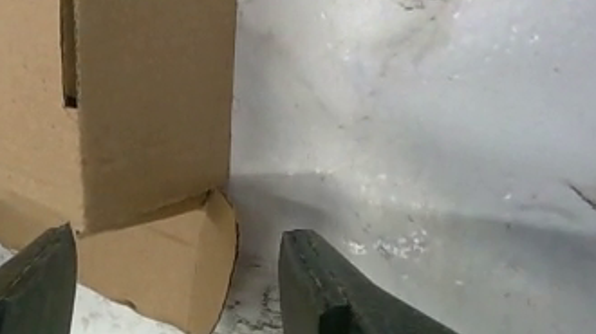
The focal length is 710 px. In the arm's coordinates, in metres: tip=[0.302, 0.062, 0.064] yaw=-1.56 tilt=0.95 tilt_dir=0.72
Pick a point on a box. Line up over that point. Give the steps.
Box: at (11, 6)
Going straight down, the gripper lands at: (313, 190)
Offset right in the picture ≈ -0.049 m
Offset up in the picture ≈ 0.049 m
Picture right, in the arm's axes = (cos(yaw), sin(yaw)) = (cos(-1.56), sin(-1.56)) = (0.011, -1.000)
Picture up, in the arm's axes = (-sin(yaw), cos(yaw)) = (1.000, 0.011)
Move = offset right × picture right + offset up × picture up = -0.049 × (0.011, -1.000) + 0.049 × (1.000, 0.011) = (0.048, 0.050) m
Target = tip + move = (0.302, 0.062) + (0.048, 0.050) = (0.350, 0.112) m
Distance to move = √(0.048² + 0.050²) = 0.069 m
Lined up already (within 0.02 m)? 0.069 ≥ 0.02, so no
